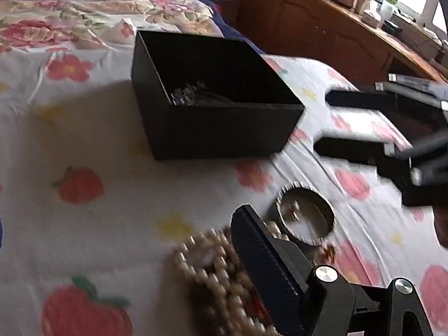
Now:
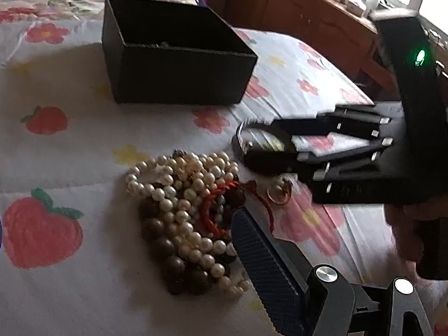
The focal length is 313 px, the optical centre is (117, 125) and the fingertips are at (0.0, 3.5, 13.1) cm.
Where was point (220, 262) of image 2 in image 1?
out of view
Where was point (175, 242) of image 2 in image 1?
[227, 329]
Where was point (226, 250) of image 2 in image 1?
[278, 335]
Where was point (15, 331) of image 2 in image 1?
out of view
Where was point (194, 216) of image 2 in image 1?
[246, 300]
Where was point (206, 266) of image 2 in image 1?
out of view
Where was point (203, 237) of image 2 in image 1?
[255, 323]
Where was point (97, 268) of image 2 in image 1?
out of view
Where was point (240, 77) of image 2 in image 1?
[285, 128]
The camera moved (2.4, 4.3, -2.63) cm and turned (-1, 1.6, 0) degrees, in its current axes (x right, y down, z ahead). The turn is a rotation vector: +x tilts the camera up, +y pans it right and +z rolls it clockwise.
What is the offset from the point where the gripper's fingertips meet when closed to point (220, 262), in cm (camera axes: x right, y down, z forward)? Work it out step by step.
Match in image 1: out of view, so can't triangulate
Depth by eye ~ 15.5 cm
Right of the camera ~ 5.7 cm
Down from the camera ~ 7.6 cm
Offset = (right, down, depth) - fingertips = (5.7, 7.6, 15.5) - (0.0, 3.5, 13.1) = (5.7, 4.1, 2.4) cm
Between the fingers? no
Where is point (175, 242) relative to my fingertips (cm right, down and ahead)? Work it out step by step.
Match in image 1: (227, 329)
Lens distortion: too large to triangulate
Depth by eye ~ 16.7 cm
Right of the camera ~ 3.3 cm
Down from the camera ~ 6.6 cm
Offset = (right, down, depth) - fingertips = (3.3, 6.6, 16.7) - (0.0, 3.5, 13.1) = (3.3, 3.1, 3.6) cm
Between the fingers? no
